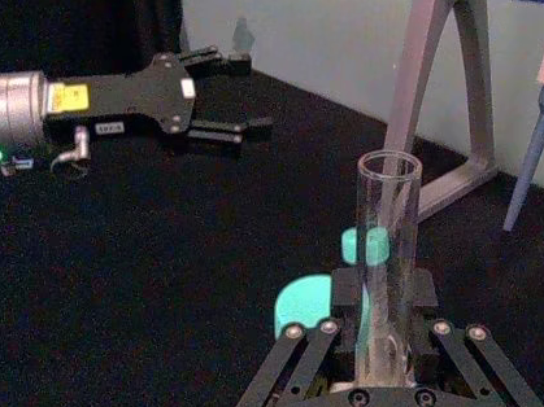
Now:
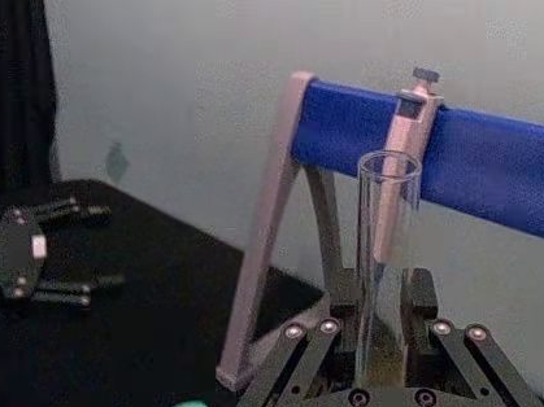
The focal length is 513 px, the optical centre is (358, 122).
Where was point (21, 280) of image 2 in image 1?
[176, 118]
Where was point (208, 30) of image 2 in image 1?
out of view
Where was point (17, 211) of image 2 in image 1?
[164, 57]
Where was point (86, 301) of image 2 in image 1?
[238, 140]
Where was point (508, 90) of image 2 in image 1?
out of view
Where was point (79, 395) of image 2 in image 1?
[237, 238]
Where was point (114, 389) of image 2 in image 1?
[268, 235]
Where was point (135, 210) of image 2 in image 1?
[265, 83]
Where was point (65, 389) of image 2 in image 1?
[224, 232]
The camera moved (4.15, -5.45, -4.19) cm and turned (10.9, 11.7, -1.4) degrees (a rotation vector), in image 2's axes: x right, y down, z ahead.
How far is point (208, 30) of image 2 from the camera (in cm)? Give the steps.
Match in image 1: out of view, so can't triangulate
Depth by eye ≈ 66.6 cm
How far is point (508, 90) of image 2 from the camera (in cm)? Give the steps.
Match in image 1: out of view, so can't triangulate
Depth by eye ≈ 44.4 cm
